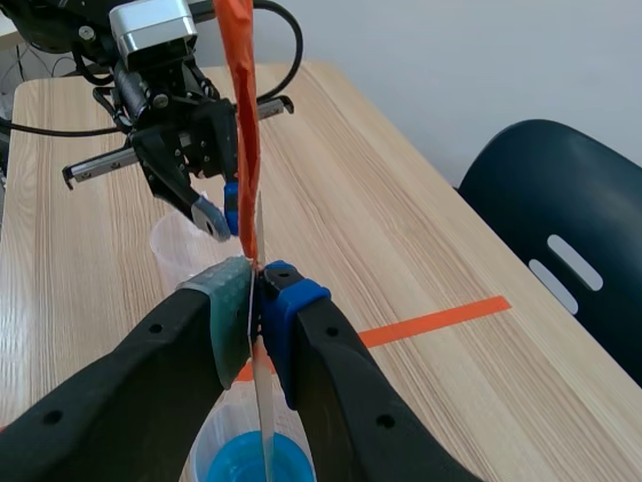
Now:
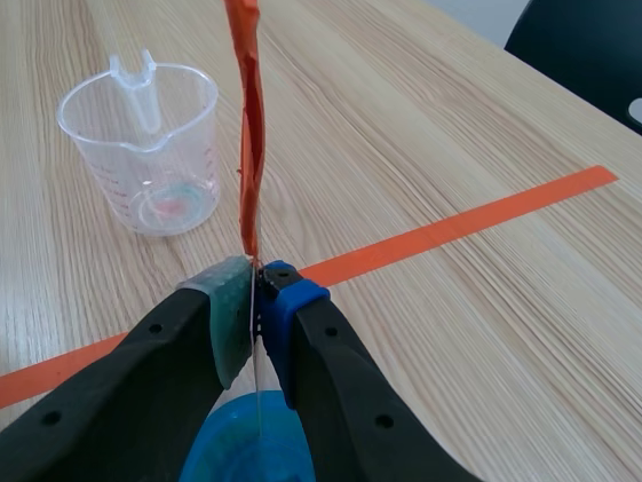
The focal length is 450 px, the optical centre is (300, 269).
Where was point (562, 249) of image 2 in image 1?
[462, 355]
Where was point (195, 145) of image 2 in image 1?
hidden
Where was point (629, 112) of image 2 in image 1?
[546, 243]
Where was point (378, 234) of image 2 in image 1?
hidden
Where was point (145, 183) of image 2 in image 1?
hidden
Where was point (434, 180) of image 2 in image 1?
[387, 294]
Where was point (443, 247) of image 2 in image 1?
[385, 346]
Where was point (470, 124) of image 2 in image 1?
[419, 252]
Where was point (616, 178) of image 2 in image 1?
[510, 306]
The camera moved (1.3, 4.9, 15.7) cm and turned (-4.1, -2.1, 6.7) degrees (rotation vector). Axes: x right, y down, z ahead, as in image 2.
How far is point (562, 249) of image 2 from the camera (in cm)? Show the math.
Same point in image 1: (462, 355)
Lens distortion: small
Without the rotation = (462, 355) rotated by (4.1, 2.1, -6.7) degrees = (486, 303)
Parallax in x = 486 − 562 = -76 px
Pixels from centre = 486 − 300 = 186 px
Depth = (focal length × move right − pixels from centre × move ahead) ÷ parallax = (450 × 1.3 − 186 × 15.7) ÷ (-76) = (585 − 2920.2) ÷ (-76) = -2335.2 ÷ (-76) = 30.7 cm
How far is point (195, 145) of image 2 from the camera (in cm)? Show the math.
Same point in image 1: hidden, so can't triangulate
Estimated depth ≈ 26.1 cm
